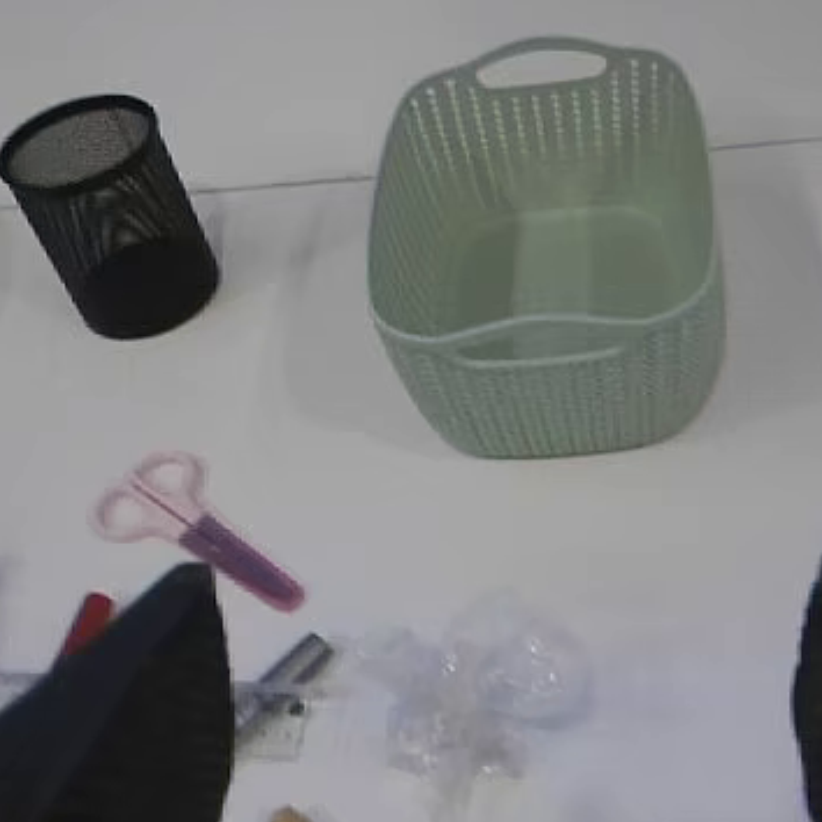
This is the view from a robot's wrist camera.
Would the plastic sheet at column 477, row 686 remain out ahead of the end effector after it moves 10 cm forward? Return a boolean.
True
Looking at the image, how far left or right of the fingertips is the plastic sheet at column 477, row 686 (cm)?
left: 0.8
Based on the hand-eye camera, up or down to aim at the plastic sheet at column 477, row 686?
down
